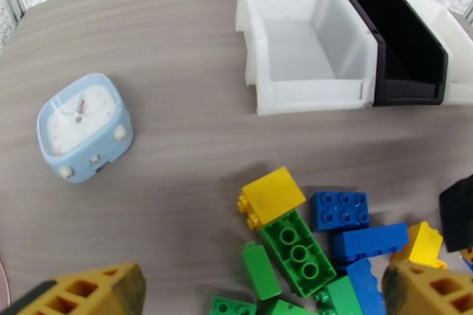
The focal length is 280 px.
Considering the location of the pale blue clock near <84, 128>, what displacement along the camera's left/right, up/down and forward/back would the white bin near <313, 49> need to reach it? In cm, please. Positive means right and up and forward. [-22.0, -10.6, -12.2]
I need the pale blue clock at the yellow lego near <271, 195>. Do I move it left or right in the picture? right
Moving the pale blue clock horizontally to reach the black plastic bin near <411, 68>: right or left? right
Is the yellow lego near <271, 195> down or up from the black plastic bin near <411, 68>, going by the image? down
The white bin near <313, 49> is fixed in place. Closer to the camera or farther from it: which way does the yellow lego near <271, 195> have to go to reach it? farther
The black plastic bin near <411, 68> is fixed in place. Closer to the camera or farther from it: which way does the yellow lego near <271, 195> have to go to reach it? farther
